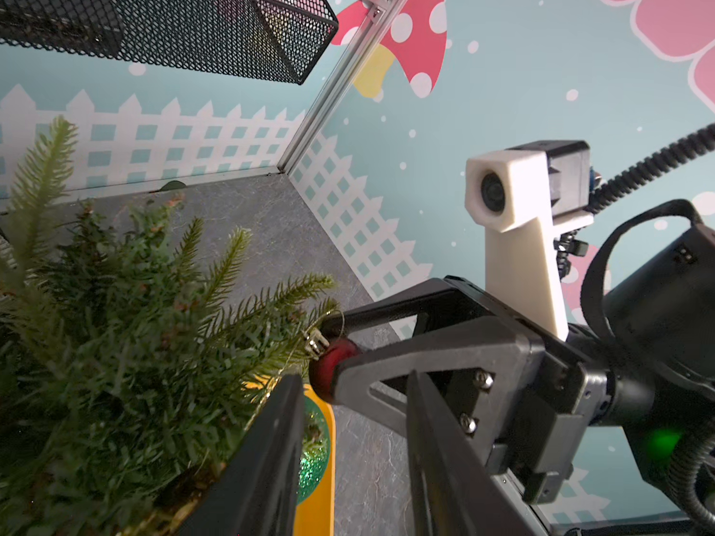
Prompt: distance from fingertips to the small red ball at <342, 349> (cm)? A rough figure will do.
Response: Something like 5 cm.

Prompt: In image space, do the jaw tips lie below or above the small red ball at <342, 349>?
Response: In the photo, the jaw tips are below the small red ball at <342, 349>.

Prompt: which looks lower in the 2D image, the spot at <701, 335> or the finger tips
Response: In the 2D image, the finger tips appear lower than the spot at <701, 335>.

